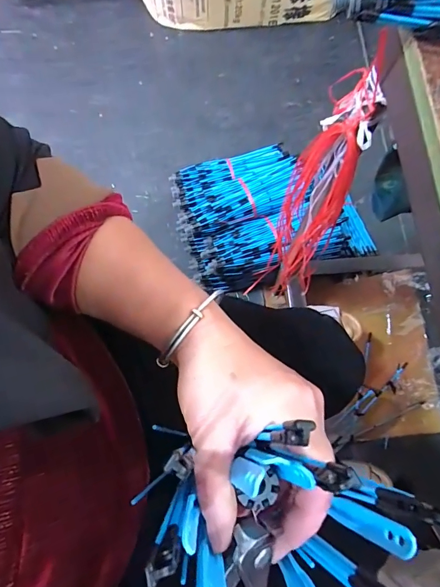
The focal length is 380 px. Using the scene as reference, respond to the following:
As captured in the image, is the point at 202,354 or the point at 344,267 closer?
the point at 202,354

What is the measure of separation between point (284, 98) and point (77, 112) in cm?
71.3

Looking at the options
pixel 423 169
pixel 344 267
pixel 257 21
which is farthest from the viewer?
pixel 257 21

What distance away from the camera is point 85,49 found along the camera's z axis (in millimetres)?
1339

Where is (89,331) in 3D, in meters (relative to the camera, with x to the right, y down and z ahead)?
(-0.101, 0.029, 0.289)

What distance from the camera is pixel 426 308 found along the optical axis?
3.426ft

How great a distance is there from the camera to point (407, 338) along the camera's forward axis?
1031 mm

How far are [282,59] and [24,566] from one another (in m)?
1.509

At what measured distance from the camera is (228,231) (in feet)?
2.893

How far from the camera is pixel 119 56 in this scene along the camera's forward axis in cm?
130.5

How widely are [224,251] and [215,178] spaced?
0.895ft

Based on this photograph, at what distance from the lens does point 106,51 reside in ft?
4.317

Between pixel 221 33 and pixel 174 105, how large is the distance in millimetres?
359

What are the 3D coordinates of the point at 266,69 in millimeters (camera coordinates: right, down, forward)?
(165, -787, 1320)

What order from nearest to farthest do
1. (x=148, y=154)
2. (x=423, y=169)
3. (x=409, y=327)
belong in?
(x=423, y=169) → (x=409, y=327) → (x=148, y=154)

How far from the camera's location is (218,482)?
0.583 feet

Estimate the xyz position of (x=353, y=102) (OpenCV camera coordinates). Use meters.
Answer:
(0.136, -0.196, 0.384)

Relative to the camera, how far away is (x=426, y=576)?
2.200 feet

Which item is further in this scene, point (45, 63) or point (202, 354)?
point (45, 63)

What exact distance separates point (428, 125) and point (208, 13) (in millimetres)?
1300

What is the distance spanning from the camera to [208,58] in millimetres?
1307

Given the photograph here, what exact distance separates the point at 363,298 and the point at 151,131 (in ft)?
2.712

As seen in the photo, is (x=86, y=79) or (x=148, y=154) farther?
(x=86, y=79)
